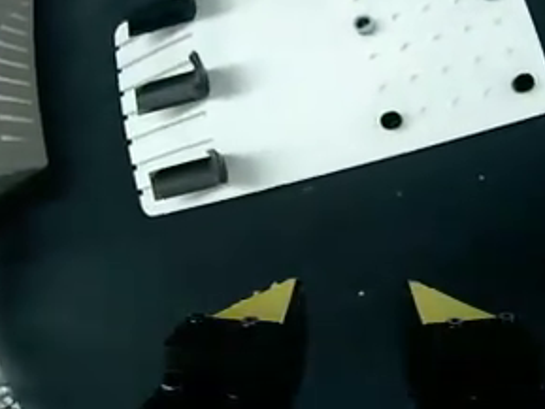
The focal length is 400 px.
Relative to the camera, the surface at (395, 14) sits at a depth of 20.8 centimeters.
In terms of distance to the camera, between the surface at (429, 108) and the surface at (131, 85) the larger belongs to the surface at (131, 85).
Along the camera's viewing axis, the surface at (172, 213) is 30.6 centimeters out.
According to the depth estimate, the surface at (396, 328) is 25.0 centimeters from the camera.
